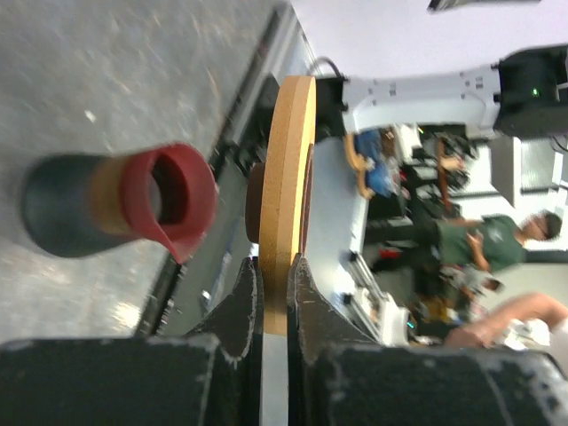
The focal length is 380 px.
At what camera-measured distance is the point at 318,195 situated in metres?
0.817

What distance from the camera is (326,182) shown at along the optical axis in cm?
86.3

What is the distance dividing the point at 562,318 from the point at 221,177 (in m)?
0.982

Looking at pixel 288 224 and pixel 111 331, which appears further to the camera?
pixel 111 331

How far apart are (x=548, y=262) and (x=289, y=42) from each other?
13.715ft

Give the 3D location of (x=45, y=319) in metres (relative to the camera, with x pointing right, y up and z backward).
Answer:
(-0.193, -0.086, -0.306)

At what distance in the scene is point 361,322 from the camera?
0.963 m

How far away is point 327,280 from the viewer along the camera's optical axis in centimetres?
83.3

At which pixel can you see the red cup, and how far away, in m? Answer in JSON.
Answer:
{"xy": [165, 200], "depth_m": 0.319}

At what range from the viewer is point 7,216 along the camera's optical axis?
0.938ft

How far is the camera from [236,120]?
573 mm

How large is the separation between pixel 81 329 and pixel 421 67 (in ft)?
2.583

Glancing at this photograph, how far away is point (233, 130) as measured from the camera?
1.856 ft

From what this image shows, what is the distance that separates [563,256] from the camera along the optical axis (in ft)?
12.506

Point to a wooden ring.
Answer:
[287,169]

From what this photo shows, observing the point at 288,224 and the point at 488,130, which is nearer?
the point at 288,224

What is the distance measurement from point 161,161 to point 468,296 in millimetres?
5776

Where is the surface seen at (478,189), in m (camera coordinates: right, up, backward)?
(2.021, 0.244, -3.984)

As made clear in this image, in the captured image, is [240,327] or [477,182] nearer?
[240,327]
